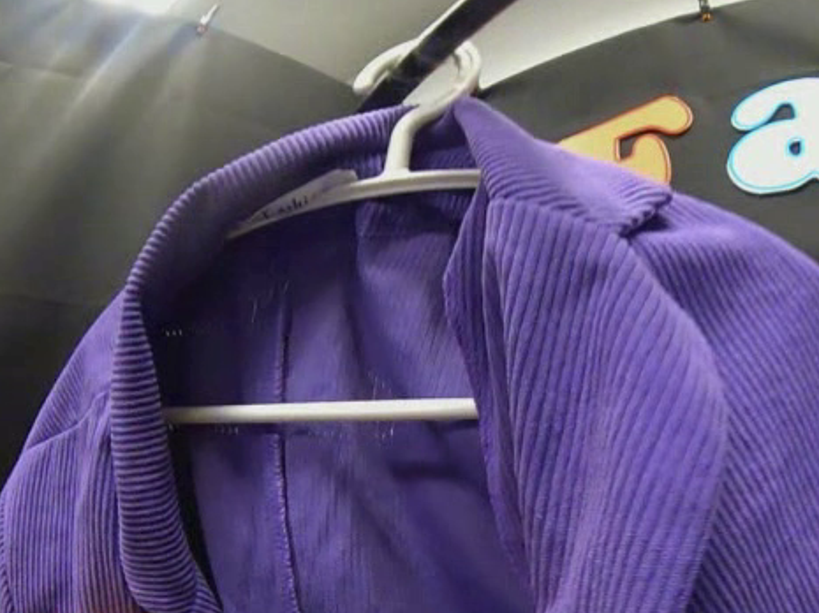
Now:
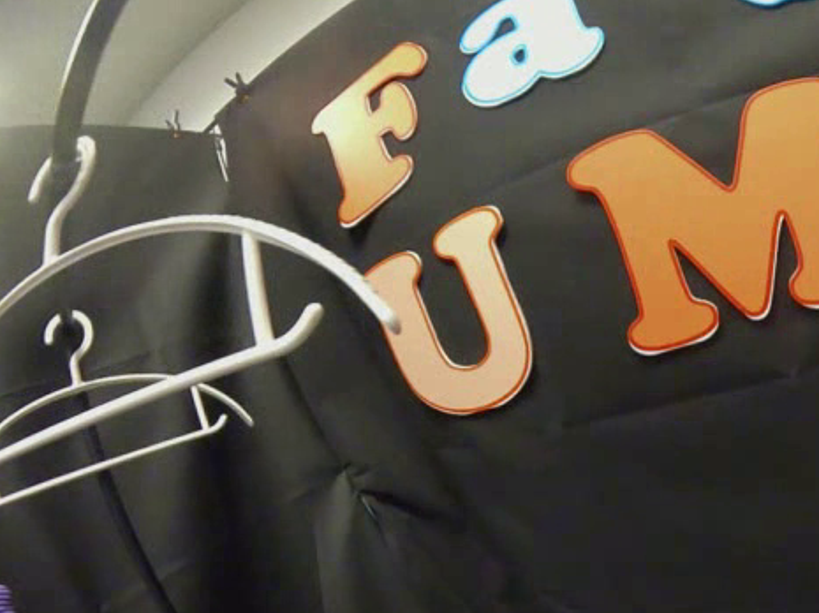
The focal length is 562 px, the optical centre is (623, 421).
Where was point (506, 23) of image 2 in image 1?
[784, 109]
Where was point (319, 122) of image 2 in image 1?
[561, 150]
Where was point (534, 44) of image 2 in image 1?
[812, 141]
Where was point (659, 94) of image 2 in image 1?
out of view
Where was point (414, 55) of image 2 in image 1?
[679, 112]
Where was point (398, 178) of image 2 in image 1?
hidden
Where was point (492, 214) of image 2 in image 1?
hidden
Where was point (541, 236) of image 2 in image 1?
hidden
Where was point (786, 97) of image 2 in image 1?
out of view
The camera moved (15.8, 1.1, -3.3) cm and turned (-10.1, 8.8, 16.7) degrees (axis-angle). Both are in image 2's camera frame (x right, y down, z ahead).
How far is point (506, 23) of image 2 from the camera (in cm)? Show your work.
Same point in image 1: (784, 109)
Lens distortion: too large to triangulate
Estimated depth ≈ 71.1 cm
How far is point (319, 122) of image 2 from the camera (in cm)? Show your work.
Same point in image 1: (561, 150)
Lens distortion: too large to triangulate
Estimated depth ≈ 89.2 cm
